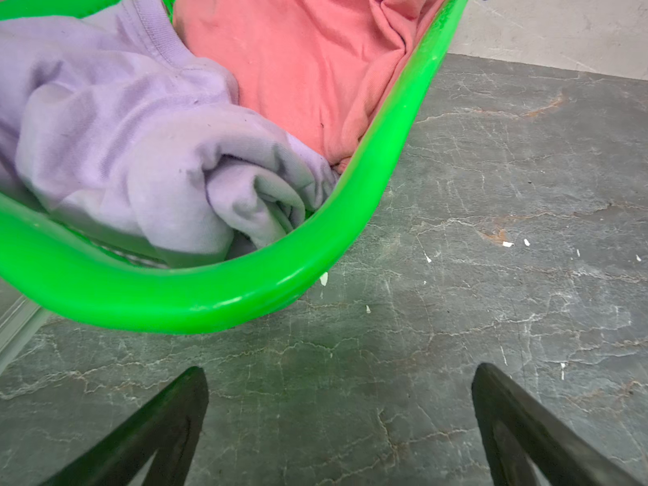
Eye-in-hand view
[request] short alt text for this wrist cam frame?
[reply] Clothes in a green basket, seen past gripper fingers
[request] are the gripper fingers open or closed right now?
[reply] open
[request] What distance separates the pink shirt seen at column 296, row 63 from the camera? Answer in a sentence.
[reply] Seen from the camera, the pink shirt seen at column 296, row 63 lies at a depth of 20cm.
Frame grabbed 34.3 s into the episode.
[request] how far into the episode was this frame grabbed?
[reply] It was grabbed 34.3 s into the episode.
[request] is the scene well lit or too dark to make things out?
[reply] well lit
